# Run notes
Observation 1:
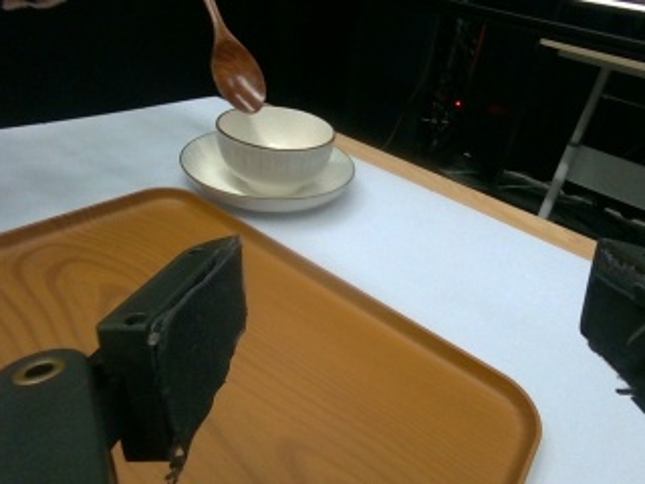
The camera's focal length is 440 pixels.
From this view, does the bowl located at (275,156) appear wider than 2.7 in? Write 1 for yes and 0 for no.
1

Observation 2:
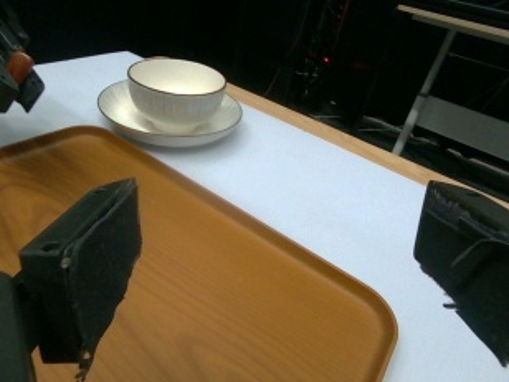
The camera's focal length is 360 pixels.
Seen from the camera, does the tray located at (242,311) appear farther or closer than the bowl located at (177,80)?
closer

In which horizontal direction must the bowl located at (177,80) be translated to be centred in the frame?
right

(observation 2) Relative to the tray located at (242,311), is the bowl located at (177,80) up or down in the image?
up

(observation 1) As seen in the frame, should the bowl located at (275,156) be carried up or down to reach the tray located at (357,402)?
down

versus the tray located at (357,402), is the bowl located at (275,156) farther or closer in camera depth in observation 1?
farther

